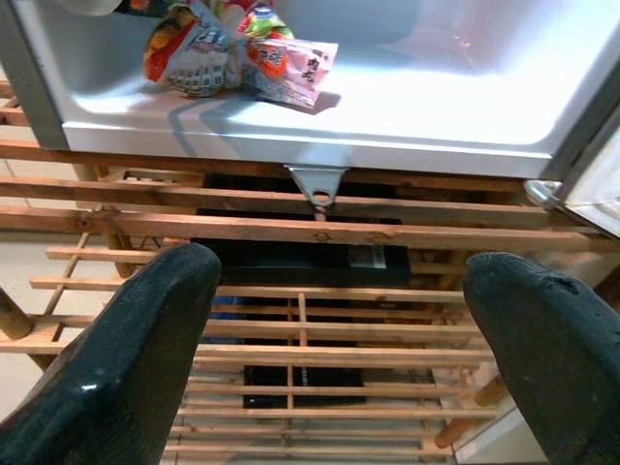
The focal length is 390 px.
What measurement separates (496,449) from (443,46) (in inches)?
24.93

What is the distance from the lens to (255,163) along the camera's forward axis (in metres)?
0.309

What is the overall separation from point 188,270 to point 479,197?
325 mm

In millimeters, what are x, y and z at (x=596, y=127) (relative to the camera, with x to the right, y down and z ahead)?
(201, -70, 269)

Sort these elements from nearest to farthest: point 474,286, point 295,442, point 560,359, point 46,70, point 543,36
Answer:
point 560,359
point 474,286
point 46,70
point 543,36
point 295,442

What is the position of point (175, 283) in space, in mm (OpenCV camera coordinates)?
(-25, 10, 73)

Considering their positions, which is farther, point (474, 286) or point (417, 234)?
point (417, 234)

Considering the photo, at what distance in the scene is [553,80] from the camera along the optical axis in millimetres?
294

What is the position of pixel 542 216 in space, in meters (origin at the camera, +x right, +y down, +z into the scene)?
(0.181, -0.009, 0.299)

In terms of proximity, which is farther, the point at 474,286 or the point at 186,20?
the point at 186,20

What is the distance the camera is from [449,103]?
0.323 meters

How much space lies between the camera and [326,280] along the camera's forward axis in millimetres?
449

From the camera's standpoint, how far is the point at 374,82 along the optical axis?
34.0 centimetres

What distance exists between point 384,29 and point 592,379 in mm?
441

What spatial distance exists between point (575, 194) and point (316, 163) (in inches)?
7.41

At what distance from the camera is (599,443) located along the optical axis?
2.48 inches

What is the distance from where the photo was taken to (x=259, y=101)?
29.9 cm

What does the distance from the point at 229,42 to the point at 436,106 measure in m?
0.170

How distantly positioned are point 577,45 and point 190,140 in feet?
0.932

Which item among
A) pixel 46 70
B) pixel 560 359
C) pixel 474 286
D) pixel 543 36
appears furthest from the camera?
pixel 543 36

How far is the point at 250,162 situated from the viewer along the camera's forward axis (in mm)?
308

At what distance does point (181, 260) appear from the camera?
8.2 cm

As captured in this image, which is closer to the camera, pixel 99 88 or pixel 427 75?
pixel 99 88
